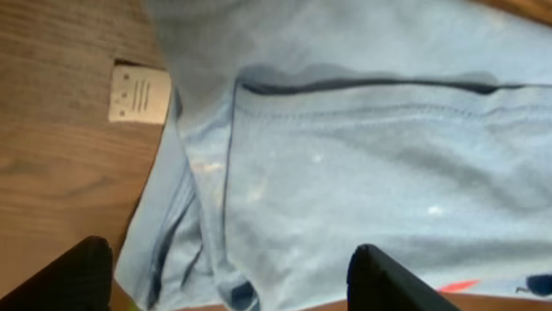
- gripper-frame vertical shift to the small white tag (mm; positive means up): 6
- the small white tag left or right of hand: left
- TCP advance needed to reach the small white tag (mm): 81
